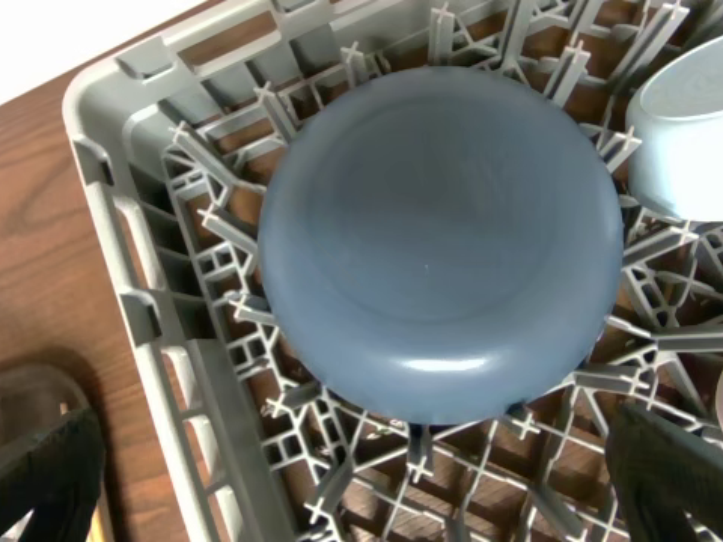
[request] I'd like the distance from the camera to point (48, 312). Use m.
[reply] 0.362 m.
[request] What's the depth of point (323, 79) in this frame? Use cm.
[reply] 33.8 cm.
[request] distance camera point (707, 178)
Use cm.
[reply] 22.9 cm.
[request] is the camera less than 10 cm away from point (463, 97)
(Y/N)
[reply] N.
